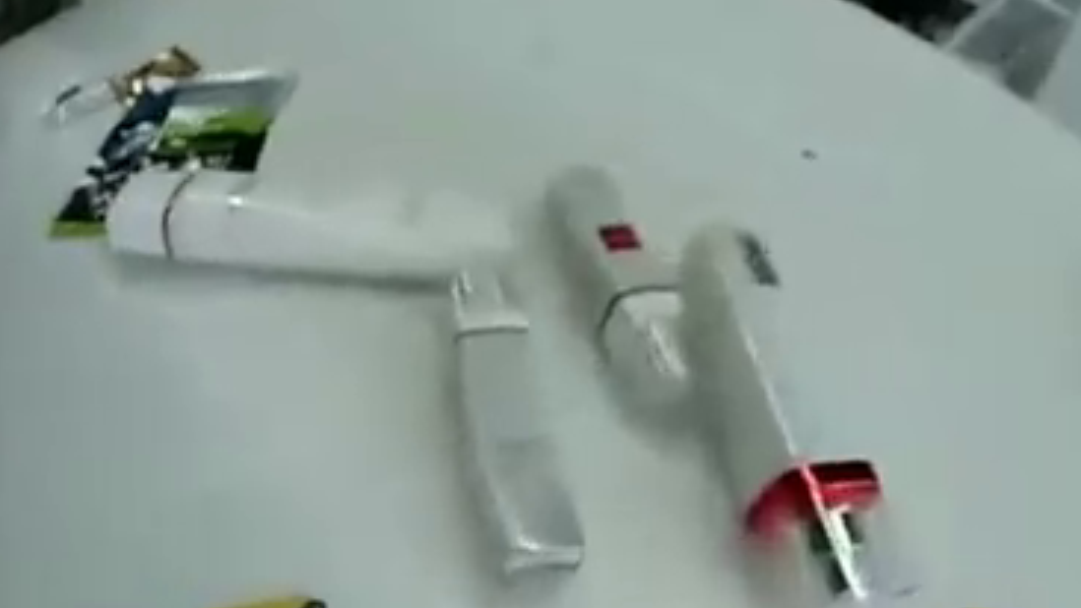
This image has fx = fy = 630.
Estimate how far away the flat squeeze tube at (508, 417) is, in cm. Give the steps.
Physical size: about 2.5 cm
Edges: (463, 430), (543, 409)
Size in pixels = sqrt((543 - 463)^2 + (430 - 409)^2) = 83 px
Depth = focal length * physical size / size in pixels = 630 * 2.5 / 83 = 19.0 cm
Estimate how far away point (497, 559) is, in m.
0.182
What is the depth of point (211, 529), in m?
0.163
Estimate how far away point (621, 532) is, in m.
0.197
